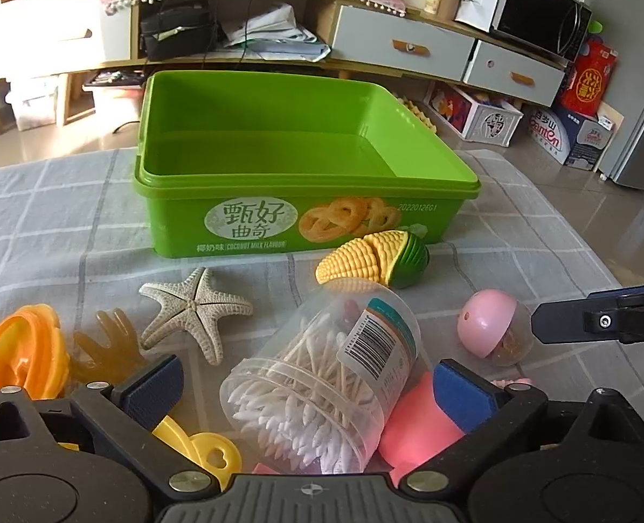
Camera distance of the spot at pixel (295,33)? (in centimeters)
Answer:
Approximately 101.5 centimeters
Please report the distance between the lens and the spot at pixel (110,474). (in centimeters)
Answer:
Approximately 5.6 centimeters
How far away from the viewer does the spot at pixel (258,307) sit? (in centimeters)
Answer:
Approximately 25.3 centimeters
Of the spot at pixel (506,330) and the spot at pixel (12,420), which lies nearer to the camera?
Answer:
The spot at pixel (12,420)
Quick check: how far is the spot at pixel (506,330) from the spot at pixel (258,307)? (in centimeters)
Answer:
Approximately 16.0 centimeters
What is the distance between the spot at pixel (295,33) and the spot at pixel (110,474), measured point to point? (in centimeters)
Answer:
Approximately 118.2 centimeters
